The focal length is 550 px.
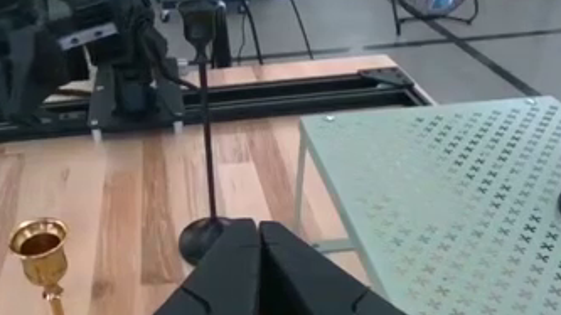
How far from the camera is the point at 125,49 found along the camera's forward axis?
1.462 feet

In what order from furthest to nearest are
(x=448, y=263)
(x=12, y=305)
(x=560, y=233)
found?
(x=12, y=305) → (x=560, y=233) → (x=448, y=263)

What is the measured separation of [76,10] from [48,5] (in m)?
0.054

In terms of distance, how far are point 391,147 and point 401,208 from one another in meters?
0.071

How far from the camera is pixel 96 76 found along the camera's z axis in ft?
2.543

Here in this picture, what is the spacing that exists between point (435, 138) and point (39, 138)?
0.498 m

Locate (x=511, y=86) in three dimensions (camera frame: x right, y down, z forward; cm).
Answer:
(107.4, -33.5, 274.0)

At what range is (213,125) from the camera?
0.719 meters

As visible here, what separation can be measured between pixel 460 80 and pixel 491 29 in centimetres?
76.4

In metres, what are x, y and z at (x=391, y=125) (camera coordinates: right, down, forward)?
(0.084, -0.025, 0.440)

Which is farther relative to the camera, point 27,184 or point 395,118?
point 27,184

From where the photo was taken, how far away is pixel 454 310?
11.10 inches

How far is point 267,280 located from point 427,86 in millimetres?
2768

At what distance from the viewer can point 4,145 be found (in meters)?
0.662

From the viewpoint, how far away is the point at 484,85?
2.761 meters

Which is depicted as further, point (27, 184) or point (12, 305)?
point (27, 184)

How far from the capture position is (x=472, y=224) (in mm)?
339

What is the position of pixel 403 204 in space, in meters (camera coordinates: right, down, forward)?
(0.075, 0.029, 0.353)

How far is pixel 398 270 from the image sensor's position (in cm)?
30.4

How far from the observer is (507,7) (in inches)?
146.18

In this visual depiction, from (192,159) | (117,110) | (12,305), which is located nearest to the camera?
(12,305)

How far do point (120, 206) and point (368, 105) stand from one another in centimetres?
36.7

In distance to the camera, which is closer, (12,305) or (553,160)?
(553,160)
